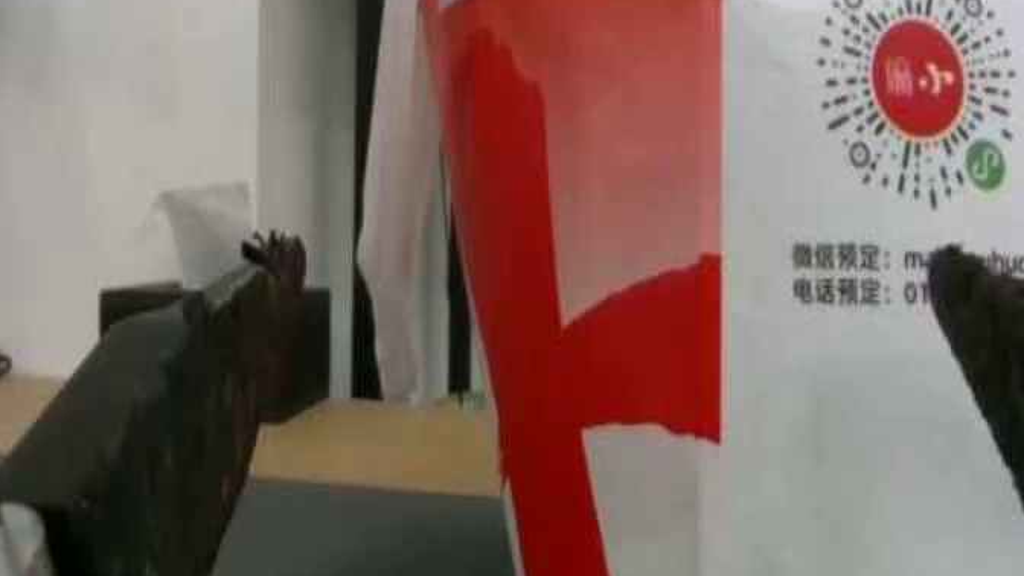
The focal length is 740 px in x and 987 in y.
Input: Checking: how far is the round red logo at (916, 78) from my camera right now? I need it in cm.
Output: 17.7 centimetres
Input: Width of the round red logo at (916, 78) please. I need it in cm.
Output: 2.2 centimetres
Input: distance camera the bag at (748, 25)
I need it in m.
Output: 0.180 metres
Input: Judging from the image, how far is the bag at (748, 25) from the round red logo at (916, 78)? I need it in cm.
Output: 4.1 centimetres
